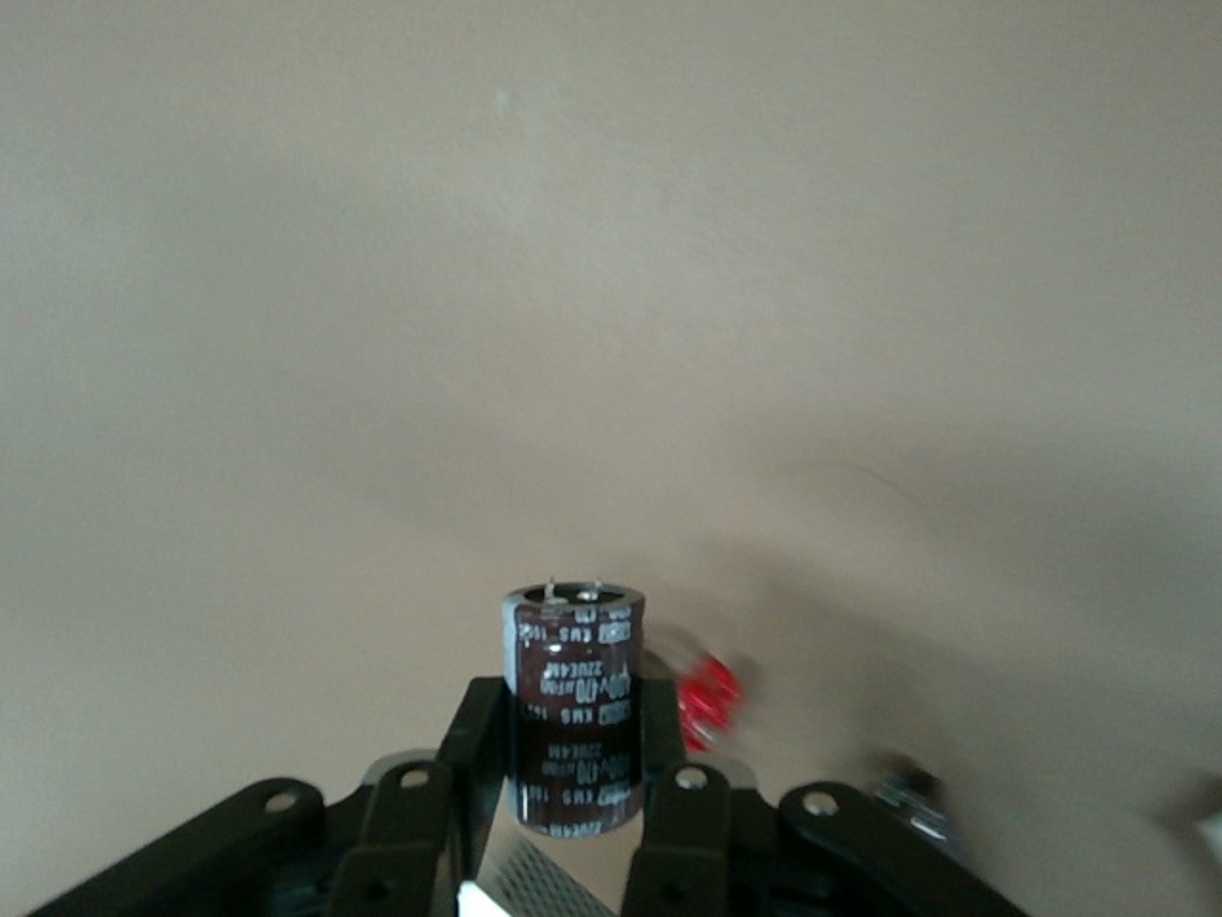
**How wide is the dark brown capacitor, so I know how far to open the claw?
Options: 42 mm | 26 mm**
26 mm

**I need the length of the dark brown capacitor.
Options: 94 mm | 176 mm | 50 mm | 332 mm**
50 mm

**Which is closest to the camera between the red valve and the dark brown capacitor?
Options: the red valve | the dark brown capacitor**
the dark brown capacitor

